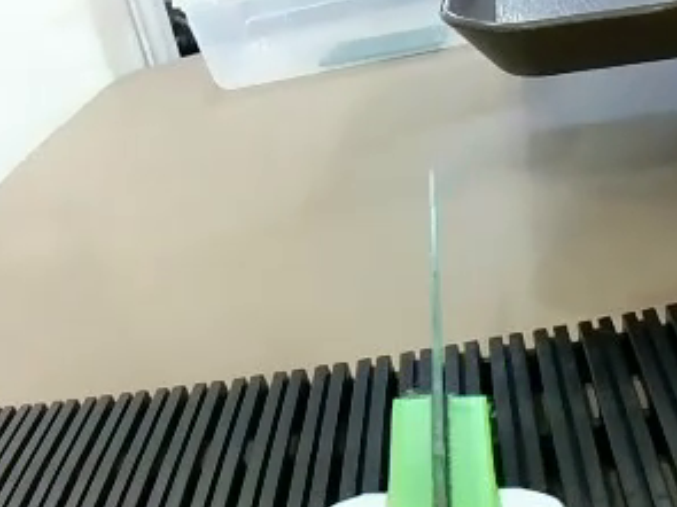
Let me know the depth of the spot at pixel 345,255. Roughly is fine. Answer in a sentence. The distance between the lens and the spot at pixel 345,255 is 411 millimetres.
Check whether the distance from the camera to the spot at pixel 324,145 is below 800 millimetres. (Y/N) Y.
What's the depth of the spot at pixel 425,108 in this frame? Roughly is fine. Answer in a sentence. The distance between the lens and the spot at pixel 425,108 is 599 millimetres.
